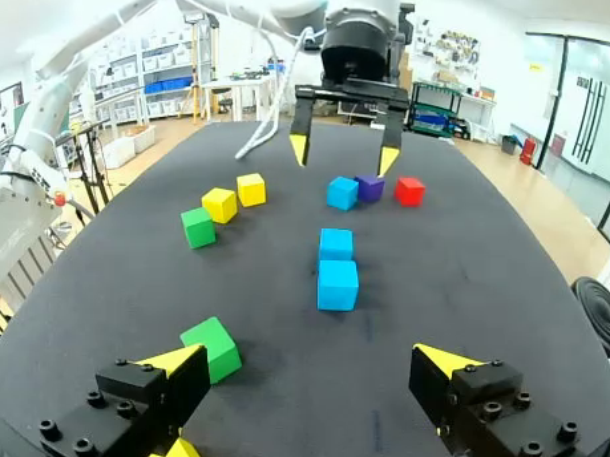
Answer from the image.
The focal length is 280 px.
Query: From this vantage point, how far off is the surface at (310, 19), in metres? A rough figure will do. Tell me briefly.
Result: Along the camera's viewing axis, the surface at (310, 19) is 0.31 metres out.
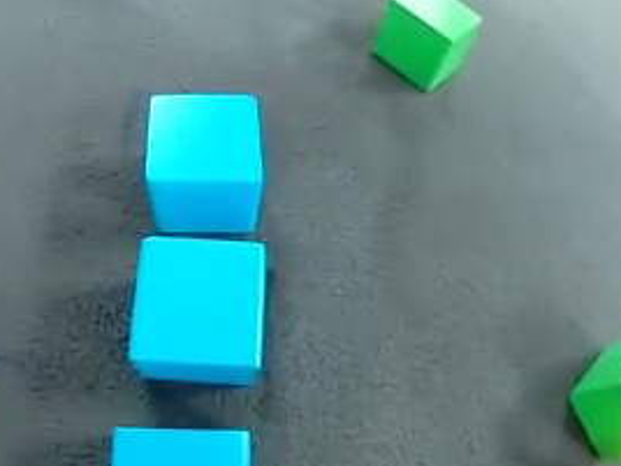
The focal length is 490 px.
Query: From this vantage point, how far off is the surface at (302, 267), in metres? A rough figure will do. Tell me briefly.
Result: Along the camera's viewing axis, the surface at (302, 267) is 0.15 metres out.
